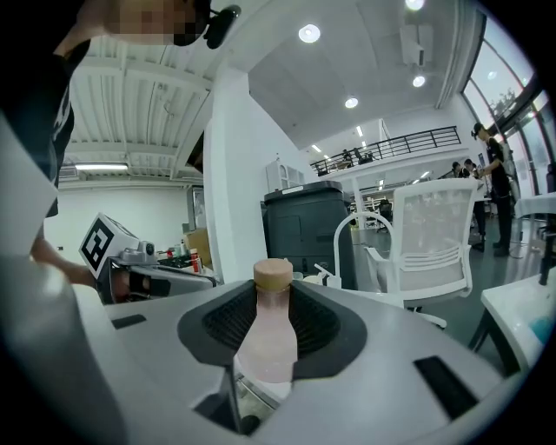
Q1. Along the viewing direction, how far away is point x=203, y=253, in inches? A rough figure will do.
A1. 61 in

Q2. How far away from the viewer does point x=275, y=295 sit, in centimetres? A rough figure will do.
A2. 9 cm

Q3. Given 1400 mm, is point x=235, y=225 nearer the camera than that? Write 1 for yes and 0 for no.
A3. 1

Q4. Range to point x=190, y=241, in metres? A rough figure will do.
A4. 1.46 m

